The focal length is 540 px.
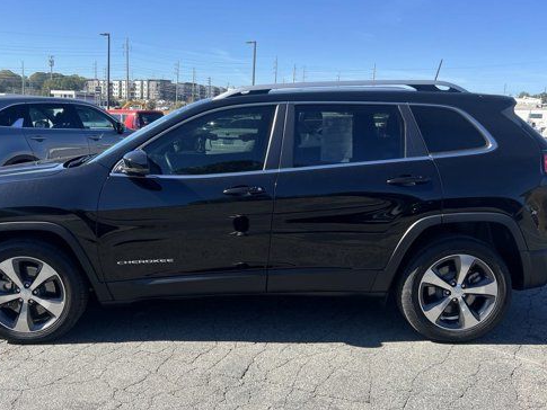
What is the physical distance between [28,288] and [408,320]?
8.81 ft

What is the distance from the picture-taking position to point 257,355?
3663 mm

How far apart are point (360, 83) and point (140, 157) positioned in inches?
70.5

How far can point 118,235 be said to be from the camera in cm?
361

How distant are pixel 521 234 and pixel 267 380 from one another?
6.68ft

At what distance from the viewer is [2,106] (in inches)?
298

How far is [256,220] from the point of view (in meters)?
3.65

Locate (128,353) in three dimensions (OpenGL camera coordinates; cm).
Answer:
(-100, -102, -364)

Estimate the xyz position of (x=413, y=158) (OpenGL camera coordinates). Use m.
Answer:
(0.96, 0.32, -3.80)

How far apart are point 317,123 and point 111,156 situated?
1457 mm

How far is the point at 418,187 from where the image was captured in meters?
3.74

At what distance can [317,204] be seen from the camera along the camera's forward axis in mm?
3679

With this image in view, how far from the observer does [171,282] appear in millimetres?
3693

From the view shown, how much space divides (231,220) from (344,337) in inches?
48.5

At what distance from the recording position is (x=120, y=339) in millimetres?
3848

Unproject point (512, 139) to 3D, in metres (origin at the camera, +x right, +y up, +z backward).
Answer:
(1.67, 0.46, -3.91)

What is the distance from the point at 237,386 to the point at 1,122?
19.8ft

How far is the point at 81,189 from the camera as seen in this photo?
3587 millimetres
